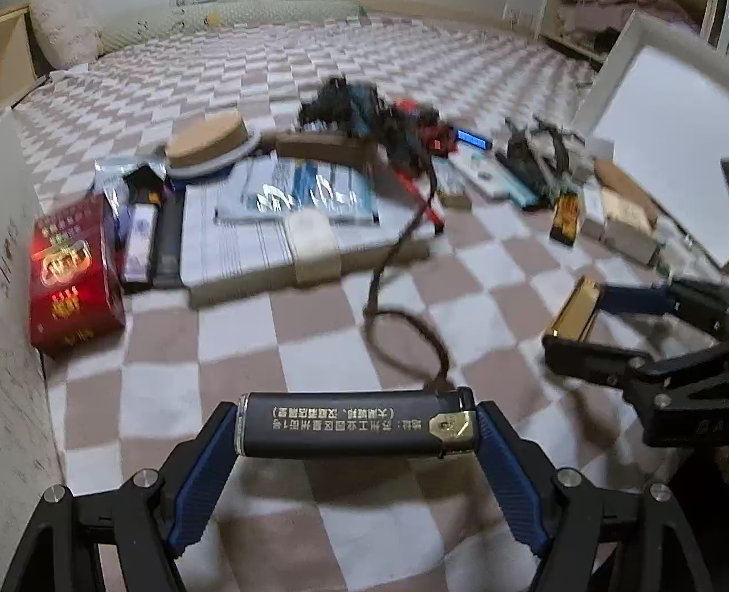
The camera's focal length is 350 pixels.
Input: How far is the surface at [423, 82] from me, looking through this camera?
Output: 19.3 in
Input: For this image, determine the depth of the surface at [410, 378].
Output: 6.0 in
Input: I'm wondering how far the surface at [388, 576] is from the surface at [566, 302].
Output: 6.4 in
